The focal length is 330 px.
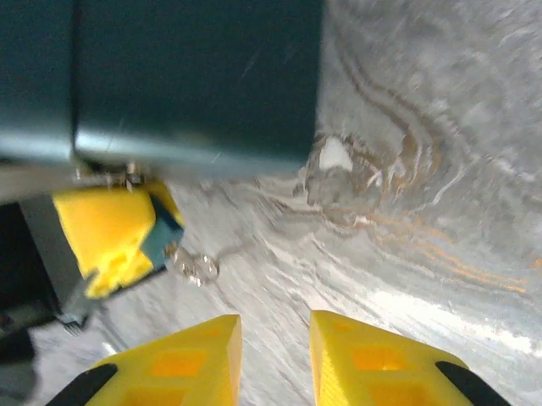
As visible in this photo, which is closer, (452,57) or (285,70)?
(285,70)

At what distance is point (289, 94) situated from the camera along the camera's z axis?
87 mm

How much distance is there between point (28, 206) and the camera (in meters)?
0.151

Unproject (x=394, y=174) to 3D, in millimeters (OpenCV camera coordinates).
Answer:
(57, -13, 153)

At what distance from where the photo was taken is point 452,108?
131 millimetres

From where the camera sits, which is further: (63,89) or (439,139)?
(439,139)

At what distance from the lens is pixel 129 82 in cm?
7.5

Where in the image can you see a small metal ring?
[198, 270]

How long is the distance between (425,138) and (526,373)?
0.100m

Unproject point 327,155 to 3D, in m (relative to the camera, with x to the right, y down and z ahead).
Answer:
(0.030, -0.026, 0.180)

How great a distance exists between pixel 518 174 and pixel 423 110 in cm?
4.4

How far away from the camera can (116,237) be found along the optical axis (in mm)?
136

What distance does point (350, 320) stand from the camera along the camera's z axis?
8.2cm

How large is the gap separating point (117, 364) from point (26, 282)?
13.5cm

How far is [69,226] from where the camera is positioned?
0.441ft

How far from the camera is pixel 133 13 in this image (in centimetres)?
7.4

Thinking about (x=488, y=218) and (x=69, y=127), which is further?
(x=488, y=218)

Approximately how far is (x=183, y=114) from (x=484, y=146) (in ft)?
0.367
